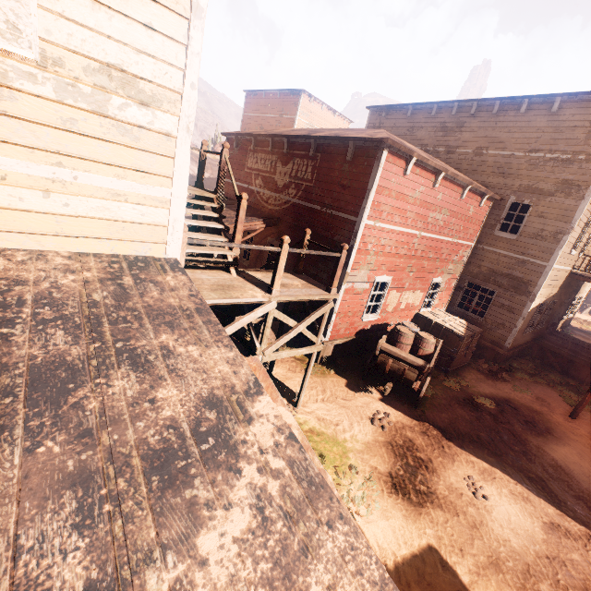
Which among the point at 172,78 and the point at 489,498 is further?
the point at 489,498

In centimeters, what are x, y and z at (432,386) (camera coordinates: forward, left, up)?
(1080, -501, -332)

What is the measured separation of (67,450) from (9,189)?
2578mm

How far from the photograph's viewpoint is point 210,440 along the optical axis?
1739 millimetres

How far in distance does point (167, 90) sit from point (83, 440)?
10.8 ft

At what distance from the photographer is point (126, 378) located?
194 centimetres

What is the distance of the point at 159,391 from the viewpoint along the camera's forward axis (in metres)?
1.93

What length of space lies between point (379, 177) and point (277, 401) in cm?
766

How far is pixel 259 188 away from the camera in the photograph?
41.5 feet

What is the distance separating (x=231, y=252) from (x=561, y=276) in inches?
614

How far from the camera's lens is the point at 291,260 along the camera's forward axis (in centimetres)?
1110

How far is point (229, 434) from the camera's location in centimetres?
182

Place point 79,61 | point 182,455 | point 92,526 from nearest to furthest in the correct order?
1. point 92,526
2. point 182,455
3. point 79,61

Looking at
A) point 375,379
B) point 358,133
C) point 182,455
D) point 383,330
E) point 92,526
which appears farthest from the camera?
point 383,330

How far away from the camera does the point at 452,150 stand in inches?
576

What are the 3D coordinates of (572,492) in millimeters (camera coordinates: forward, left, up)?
(7516, -7034, -5014)

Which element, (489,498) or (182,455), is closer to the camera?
(182,455)

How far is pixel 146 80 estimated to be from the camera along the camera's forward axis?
2936mm

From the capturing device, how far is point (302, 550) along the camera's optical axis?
1396 millimetres

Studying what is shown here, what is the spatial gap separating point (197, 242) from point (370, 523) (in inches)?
235

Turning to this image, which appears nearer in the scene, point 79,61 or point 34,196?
point 79,61

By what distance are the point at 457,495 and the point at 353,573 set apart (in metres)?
6.98

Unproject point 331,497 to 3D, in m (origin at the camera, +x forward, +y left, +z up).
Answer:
(1.67, -0.21, -1.14)
